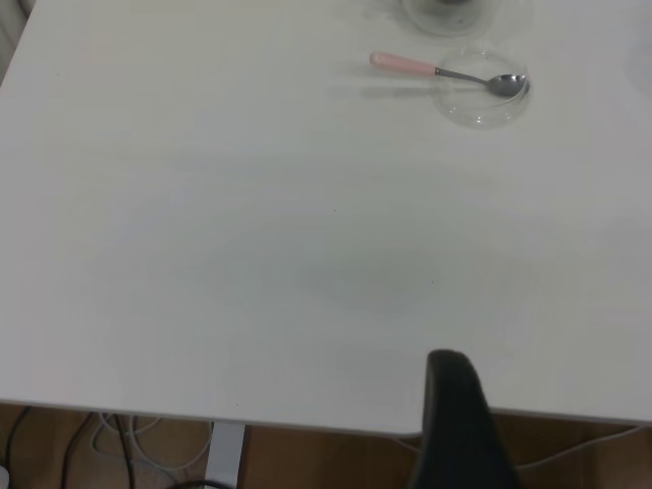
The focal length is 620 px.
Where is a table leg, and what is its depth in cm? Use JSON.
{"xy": [229, 453], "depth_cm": 114.9}
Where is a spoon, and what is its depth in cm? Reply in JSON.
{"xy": [402, 64], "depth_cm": 58.1}
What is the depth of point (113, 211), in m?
0.517
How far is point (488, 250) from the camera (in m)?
0.497
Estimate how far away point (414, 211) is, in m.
0.514
